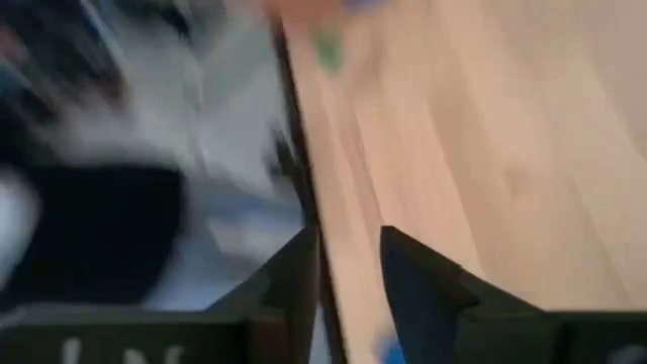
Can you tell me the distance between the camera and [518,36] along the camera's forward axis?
30.7 cm

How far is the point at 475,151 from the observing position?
1.050ft

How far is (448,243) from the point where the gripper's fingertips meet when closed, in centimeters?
25.0

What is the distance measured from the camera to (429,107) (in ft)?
1.18

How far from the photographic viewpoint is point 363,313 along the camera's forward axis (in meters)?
0.38

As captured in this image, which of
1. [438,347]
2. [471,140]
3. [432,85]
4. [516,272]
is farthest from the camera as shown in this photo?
[432,85]

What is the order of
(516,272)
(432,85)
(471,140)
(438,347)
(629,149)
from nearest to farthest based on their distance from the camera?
(438,347)
(629,149)
(516,272)
(471,140)
(432,85)

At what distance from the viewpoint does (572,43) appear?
27.8 cm

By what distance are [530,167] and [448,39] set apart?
16.2 cm

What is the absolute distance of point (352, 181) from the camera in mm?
413

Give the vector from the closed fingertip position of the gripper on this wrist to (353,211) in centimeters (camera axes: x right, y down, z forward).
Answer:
(3.0, 2.1, 29.8)

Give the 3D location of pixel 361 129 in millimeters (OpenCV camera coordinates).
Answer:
(52, -63, 416)

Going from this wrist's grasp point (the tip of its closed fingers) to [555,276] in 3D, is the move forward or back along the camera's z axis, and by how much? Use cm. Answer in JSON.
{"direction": "forward", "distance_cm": 15.6}

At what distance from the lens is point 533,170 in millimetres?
286

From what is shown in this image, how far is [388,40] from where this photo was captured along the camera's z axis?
1.320 feet

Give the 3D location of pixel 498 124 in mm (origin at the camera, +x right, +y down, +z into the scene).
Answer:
(169, -52, 309)

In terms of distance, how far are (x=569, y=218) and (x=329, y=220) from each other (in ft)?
0.84

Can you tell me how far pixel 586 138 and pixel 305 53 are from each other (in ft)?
1.22

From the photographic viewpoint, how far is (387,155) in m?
0.39

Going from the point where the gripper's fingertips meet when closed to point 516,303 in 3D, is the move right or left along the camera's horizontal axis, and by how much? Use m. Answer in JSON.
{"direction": "right", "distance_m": 0.025}

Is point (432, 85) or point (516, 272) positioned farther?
point (432, 85)

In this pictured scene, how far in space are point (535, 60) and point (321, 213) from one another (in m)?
0.29

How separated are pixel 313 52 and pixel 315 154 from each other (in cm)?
15.6

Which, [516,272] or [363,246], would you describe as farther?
[363,246]

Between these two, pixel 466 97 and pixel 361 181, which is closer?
pixel 466 97

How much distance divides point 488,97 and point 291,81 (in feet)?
0.97

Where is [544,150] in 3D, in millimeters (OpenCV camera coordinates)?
(195, -26, 282)
